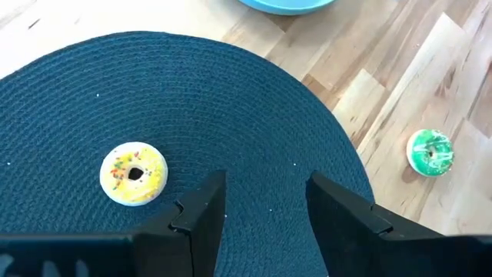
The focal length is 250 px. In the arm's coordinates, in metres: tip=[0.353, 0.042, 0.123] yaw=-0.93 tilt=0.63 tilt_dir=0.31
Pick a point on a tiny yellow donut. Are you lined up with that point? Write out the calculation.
Tiny yellow donut: at (134, 173)
Where the gripper would land if lowered vertically: (228, 193)
Offset right in the image ≈ -0.079 m
Offset up in the image ≈ 0.015 m
Image right, in the arm's axes = (cos(yaw), sin(yaw)) = (cos(-0.93), sin(-0.93)) = (0.598, -0.802)
Image up, in the arm's axes = (-sin(yaw), cos(yaw)) = (0.802, 0.598)
Move = offset right · image right + offset up · image up = -0.079 · (0.598, -0.802) + 0.015 · (0.802, 0.598) = (-0.035, 0.072) m
Target = tip + move = (0.353, 0.042) + (-0.035, 0.072) = (0.318, 0.114) m
Length of the move = √((-0.035)² + 0.072²) = 0.080 m
Lined up (within 0.02 m)? 0.080 ≥ 0.02, so no
